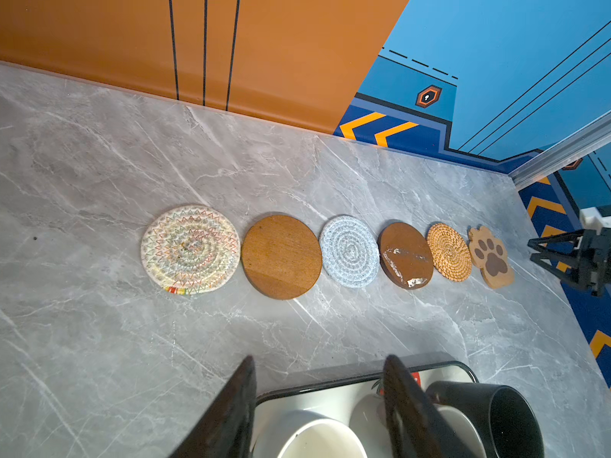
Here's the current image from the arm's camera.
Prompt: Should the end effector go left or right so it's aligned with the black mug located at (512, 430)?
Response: right

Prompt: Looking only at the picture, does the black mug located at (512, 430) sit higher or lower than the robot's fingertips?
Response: Lower

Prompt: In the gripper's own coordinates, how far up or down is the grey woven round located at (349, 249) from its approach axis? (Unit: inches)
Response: down: 4.7

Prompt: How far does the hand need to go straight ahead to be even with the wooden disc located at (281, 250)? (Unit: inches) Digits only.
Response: 9.1

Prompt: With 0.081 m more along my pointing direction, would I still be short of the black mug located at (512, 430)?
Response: Yes

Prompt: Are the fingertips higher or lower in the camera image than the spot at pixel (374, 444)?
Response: Higher

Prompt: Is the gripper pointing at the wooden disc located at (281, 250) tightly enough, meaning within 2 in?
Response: No

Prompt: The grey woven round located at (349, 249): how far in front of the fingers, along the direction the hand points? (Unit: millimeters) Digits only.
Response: 275

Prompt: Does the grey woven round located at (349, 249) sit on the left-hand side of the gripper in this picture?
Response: No

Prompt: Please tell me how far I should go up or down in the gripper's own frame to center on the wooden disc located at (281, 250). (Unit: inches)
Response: down: 3.8

